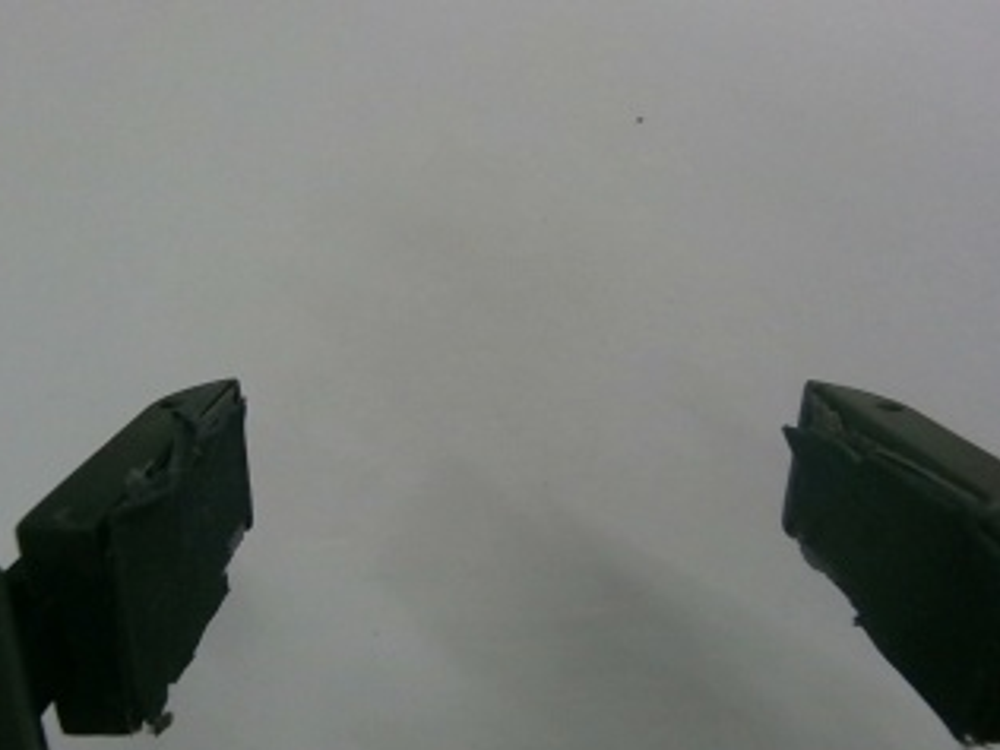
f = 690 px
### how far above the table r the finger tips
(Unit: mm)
32

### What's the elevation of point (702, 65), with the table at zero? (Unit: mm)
0

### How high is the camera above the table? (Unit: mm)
132

